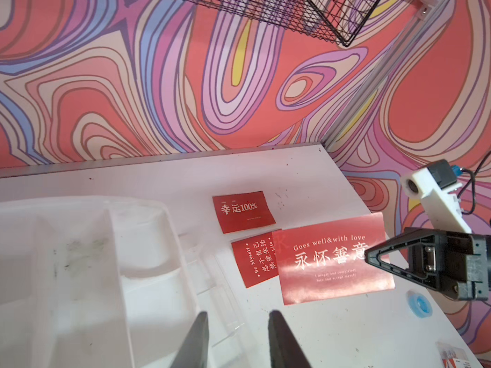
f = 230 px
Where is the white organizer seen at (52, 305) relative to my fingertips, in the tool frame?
Left: 14.8 cm; down: 7.1 cm; forward: 6.5 cm
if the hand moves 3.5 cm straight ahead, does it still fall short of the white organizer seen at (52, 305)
Yes
